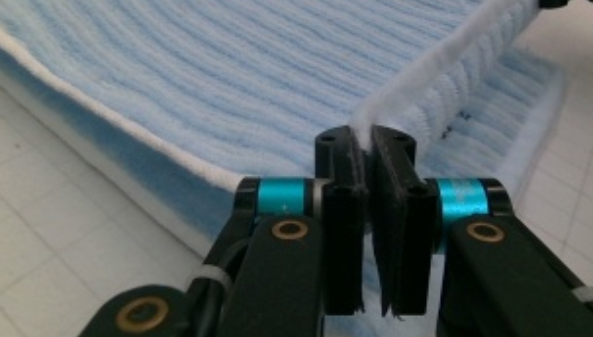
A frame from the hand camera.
- Need depth of the spot at column 343, row 153 from the camera. Measure in centimetres. Roughly is fine. Just the number.
= 10
- Need depth of the spot at column 85, row 230 from the camera. Measure in centimetres. Roughly is fine. Just the number.
= 15
- Need depth of the spot at column 552, row 294 from the camera. Measure in centimetres. Roughly is fine. Just the number.
= 6
- Need depth of the spot at column 306, row 46 from the camera. Measure in centimetres. Roughly is fine. Just the number.
= 25
